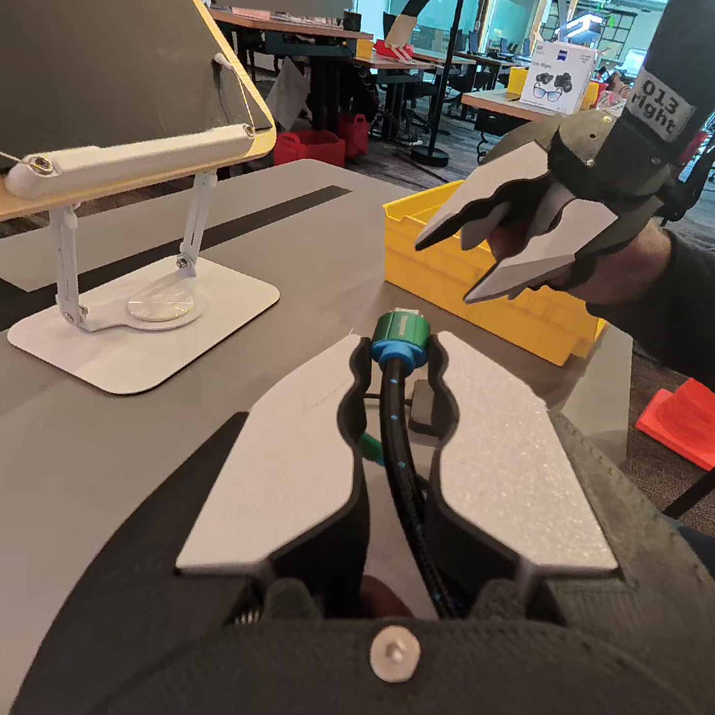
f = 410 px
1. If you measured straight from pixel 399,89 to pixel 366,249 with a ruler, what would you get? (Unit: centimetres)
406.7 centimetres.
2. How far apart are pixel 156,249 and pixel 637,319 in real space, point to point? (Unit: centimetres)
57.5 centimetres.
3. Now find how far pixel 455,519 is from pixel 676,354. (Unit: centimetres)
35.3 centimetres.
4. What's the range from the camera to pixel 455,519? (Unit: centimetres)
6.7 centimetres.
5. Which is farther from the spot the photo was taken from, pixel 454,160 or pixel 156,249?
Pixel 454,160.
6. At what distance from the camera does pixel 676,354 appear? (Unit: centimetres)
31.4 centimetres.
